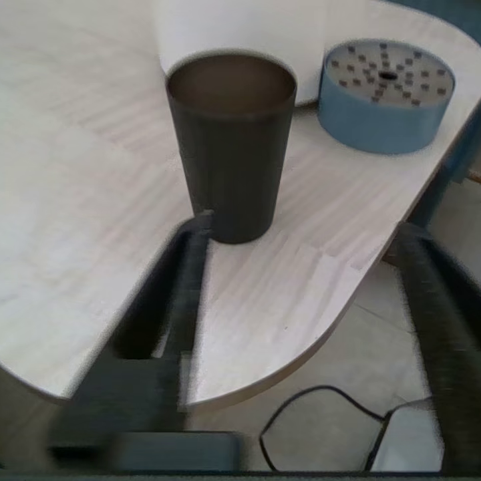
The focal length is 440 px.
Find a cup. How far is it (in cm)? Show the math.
Pixel: (230, 87)
Edge pixels: (224, 51), (263, 234)
Size in pixels = sqrt((263 - 224)**2 + (234 - 51)**2) = 187 px
True size ~ 13.9 cm
Distance = focal length * true size / size in pixels = 440 * 13.9 / 187 = 32.7 cm
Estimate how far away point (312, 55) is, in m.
0.422
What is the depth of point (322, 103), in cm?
44.6
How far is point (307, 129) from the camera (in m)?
0.461
